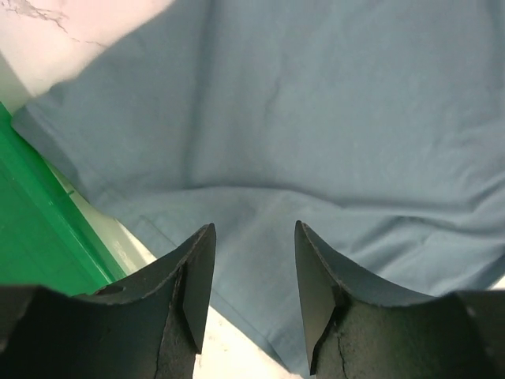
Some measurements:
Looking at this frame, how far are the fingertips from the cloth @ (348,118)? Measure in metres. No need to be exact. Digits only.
0.21
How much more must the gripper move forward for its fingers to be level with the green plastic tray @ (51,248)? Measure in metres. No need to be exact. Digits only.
0.05
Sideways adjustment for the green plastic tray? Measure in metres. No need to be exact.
0.18 left
